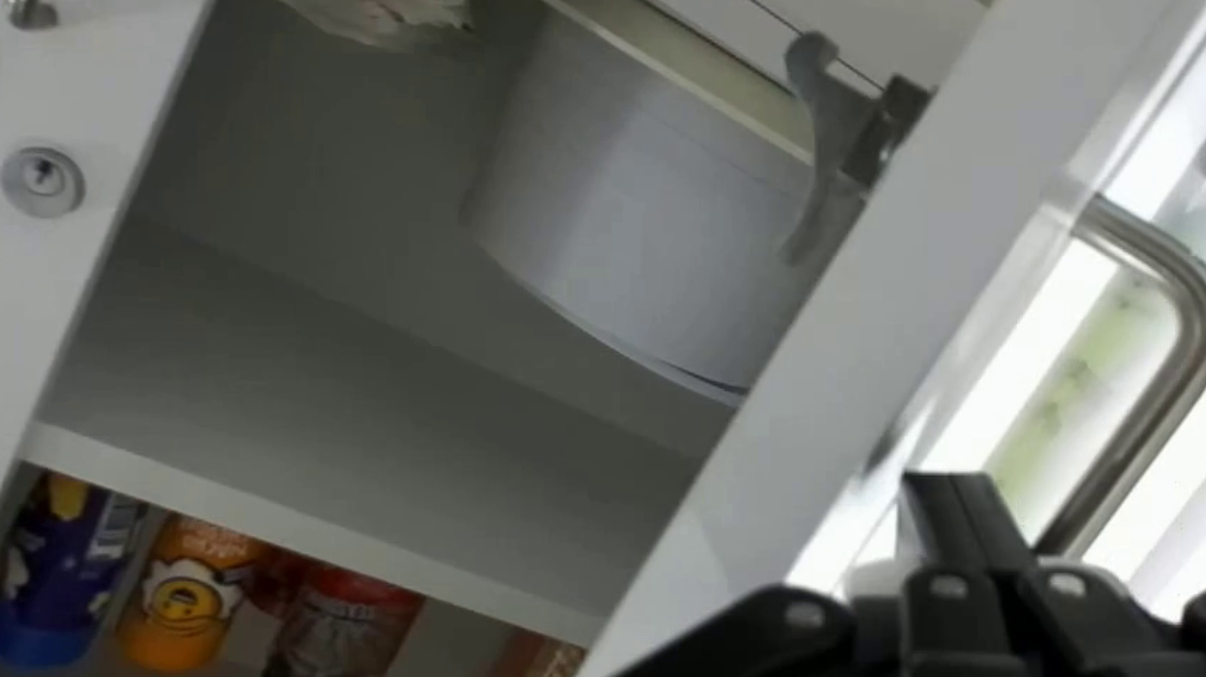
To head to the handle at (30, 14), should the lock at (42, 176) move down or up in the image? up
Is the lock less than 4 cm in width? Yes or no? yes
